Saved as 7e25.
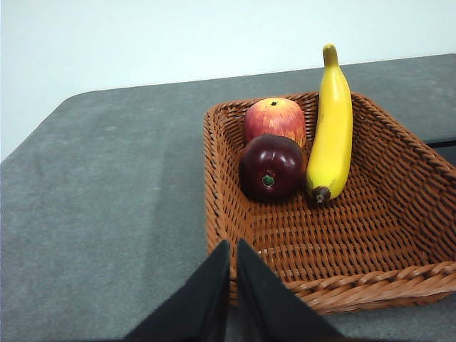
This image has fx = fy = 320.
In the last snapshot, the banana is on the right.
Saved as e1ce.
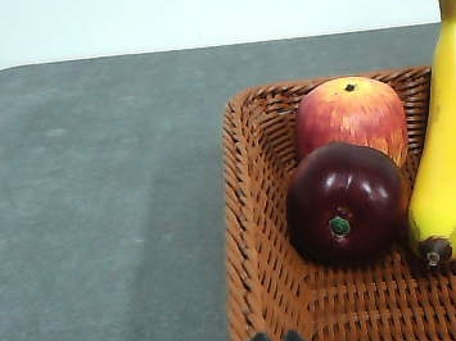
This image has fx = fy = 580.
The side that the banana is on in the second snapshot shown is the right.
